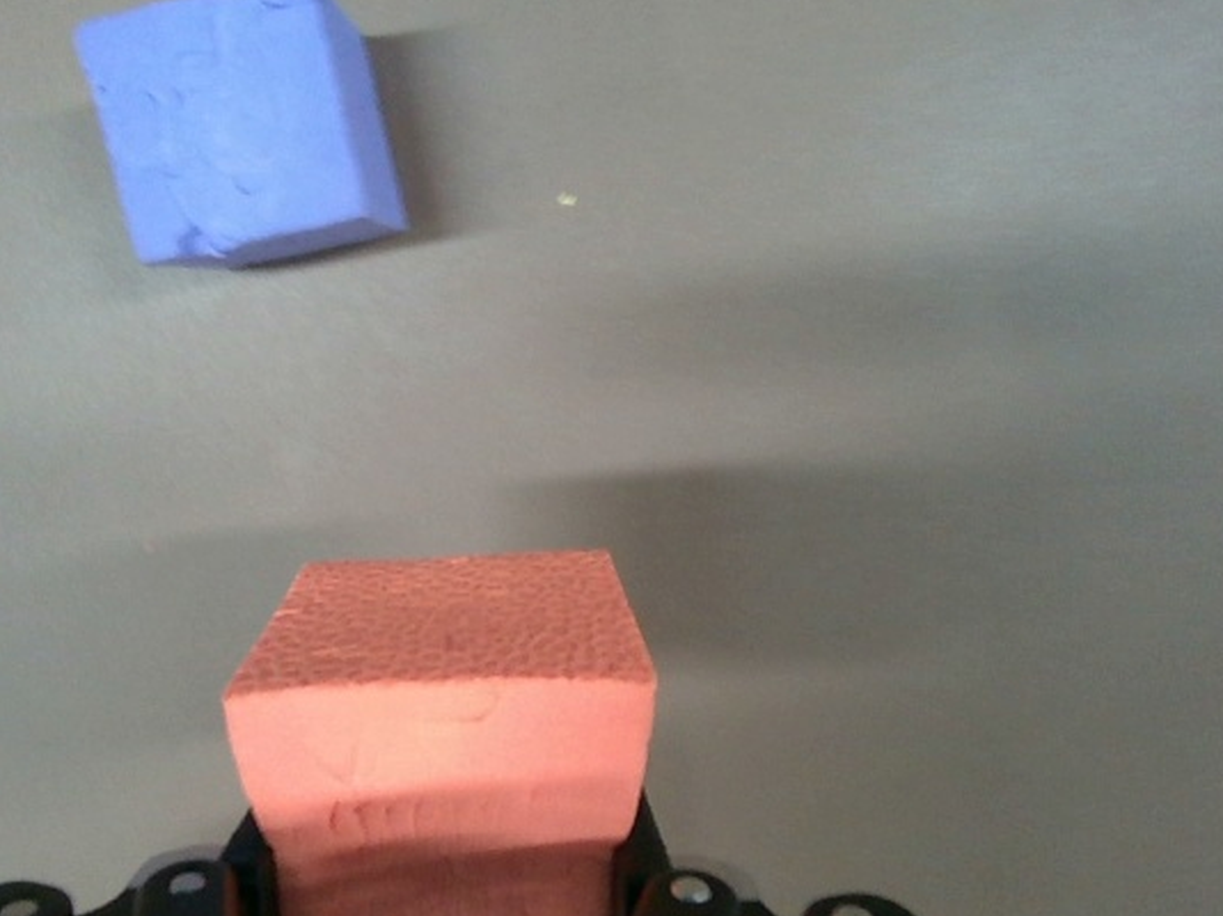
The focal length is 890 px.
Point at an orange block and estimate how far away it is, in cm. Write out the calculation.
Pixel: (438, 720)
Opposite edges: (250, 799), (635, 799)
Apparent size = 635 - 250 = 385 px
True size ≈ 5.3 cm
Distance = focal length * true size / apparent size = 890 * 5.3 / 385 = 12.3 cm
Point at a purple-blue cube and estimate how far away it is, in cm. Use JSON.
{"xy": [234, 95], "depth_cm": 21.5}
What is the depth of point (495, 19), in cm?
26.2
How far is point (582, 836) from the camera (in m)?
0.125
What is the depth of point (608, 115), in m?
0.266
